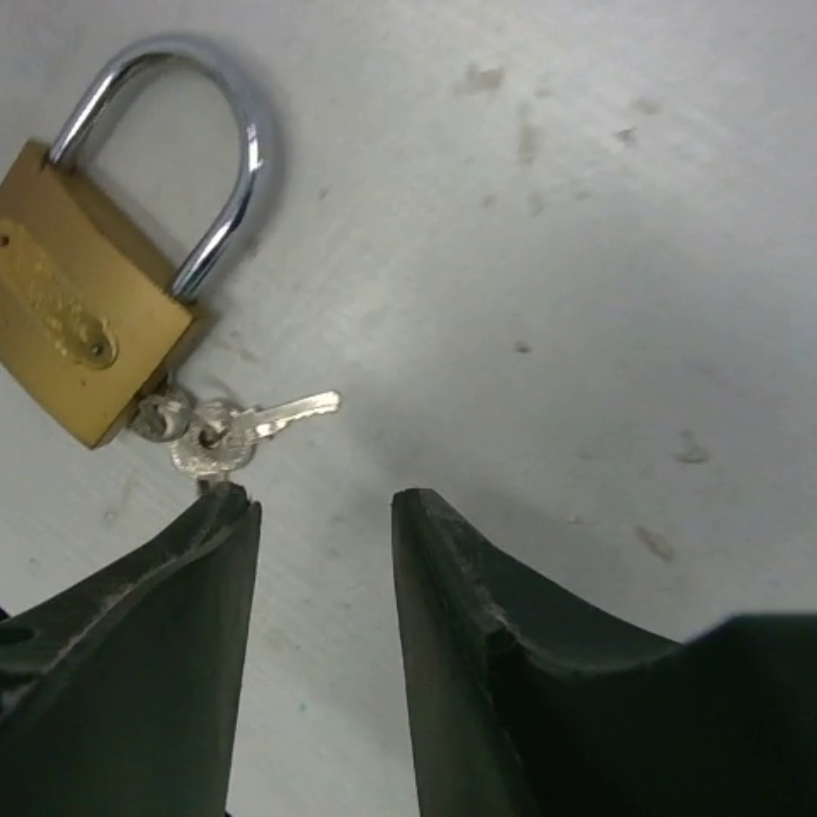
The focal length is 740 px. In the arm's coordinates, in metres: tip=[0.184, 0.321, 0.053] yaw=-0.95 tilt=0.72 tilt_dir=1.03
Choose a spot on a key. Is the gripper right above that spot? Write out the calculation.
Key: at (213, 450)
Where the gripper would land: (380, 442)
Gap right in the picture: about -0.047 m
Gap up in the picture: about -0.006 m
Picture right, in the arm's axes = (cos(yaw), sin(yaw)) = (cos(-0.95), sin(-0.95)) = (0.582, -0.813)
Picture up, in the arm's axes = (-sin(yaw), cos(yaw)) = (0.813, 0.582)
Move = gap right * picture right + gap up * picture up = -0.047 * (0.582, -0.813) + (-0.006) * (0.813, 0.582) = (-0.032, 0.035) m
Goal = tip + move = (0.184, 0.321) + (-0.032, 0.035) = (0.152, 0.356) m
Length of the move = sqrt((-0.032)^2 + 0.035^2) = 0.047 m
Lined up (within 0.02 m)? 0.047 >= 0.02, so no
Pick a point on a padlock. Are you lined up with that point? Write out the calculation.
Padlock: at (74, 297)
Where the gripper would land: (380, 442)
Gap right in the picture: about -0.078 m
Gap up in the picture: about 0.036 m
Picture right, in the arm's axes = (cos(yaw), sin(yaw)) = (cos(-0.95), sin(-0.95)) = (0.582, -0.813)
Picture up, in the arm's axes = (-sin(yaw), cos(yaw)) = (0.813, 0.582)
Move = gap right * picture right + gap up * picture up = -0.078 * (0.582, -0.813) + 0.036 * (0.813, 0.582) = (-0.016, 0.084) m
Goal = tip + move = (0.184, 0.321) + (-0.016, 0.084) = (0.168, 0.405) m
Length of the move = sqrt((-0.016)^2 + 0.084^2) = 0.086 m
Lined up (within 0.02 m)? 0.086 >= 0.02, so no
